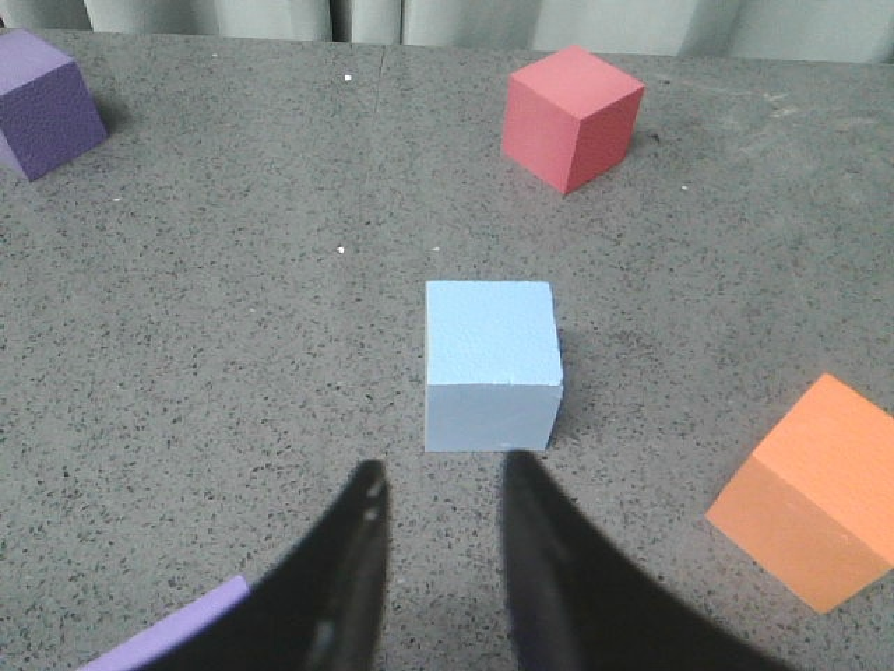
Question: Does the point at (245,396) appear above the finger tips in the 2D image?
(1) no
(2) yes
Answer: 2

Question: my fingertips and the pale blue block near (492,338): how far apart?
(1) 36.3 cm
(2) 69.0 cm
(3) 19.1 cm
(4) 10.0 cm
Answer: 3

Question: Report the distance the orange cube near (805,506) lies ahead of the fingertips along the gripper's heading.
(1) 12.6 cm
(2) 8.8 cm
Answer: 1

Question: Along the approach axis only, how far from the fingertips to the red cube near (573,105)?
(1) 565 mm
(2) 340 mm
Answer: 2

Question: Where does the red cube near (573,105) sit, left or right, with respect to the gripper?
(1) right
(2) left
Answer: 1

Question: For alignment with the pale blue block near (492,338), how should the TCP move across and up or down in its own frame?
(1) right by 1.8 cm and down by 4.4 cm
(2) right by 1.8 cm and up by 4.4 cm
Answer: 1

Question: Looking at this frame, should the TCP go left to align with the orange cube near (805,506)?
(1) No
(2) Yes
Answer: 1

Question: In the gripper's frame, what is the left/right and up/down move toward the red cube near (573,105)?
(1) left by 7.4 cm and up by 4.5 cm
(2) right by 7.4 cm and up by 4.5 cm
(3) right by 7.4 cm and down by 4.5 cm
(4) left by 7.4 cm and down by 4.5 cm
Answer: 2

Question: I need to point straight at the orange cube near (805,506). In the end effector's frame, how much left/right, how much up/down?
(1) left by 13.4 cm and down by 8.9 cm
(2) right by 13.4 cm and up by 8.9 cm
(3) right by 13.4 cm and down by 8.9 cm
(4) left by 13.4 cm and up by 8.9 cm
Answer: 3

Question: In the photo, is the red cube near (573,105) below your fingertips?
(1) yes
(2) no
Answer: 2

